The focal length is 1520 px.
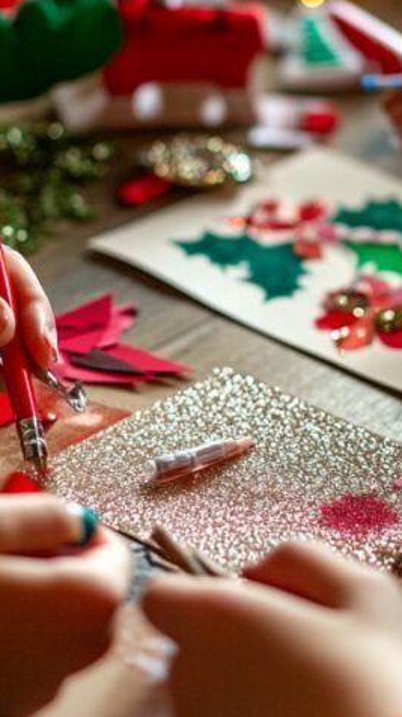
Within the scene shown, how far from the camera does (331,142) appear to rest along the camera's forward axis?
1.11 meters

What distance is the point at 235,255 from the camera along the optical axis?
3.14 feet

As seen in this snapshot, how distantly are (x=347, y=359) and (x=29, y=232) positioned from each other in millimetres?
249

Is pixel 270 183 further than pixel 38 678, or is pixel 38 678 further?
pixel 270 183

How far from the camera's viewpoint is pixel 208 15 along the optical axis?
1.10 m

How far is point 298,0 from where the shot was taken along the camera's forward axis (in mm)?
1335

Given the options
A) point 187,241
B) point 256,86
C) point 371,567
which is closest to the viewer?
point 371,567

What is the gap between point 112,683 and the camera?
2.01 ft

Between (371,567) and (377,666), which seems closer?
(377,666)

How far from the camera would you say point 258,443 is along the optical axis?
0.77 metres

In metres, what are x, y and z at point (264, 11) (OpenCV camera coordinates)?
(0.05, -0.29, 1.28)

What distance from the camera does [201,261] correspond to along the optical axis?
953 mm

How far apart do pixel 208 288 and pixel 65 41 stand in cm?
26

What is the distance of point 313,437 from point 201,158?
1.11 feet

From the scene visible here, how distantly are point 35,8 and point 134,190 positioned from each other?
6.2 inches

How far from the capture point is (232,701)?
0.56 meters

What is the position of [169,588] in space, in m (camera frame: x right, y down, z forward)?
(-0.01, 0.09, 0.59)

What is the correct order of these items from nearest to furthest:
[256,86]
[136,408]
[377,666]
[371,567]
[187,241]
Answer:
[377,666], [371,567], [136,408], [187,241], [256,86]

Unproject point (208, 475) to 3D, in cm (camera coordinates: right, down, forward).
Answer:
(0, 6, 75)

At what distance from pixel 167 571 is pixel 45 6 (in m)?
0.55

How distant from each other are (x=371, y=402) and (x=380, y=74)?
367 mm

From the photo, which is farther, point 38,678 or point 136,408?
point 136,408

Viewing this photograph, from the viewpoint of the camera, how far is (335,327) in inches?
34.7
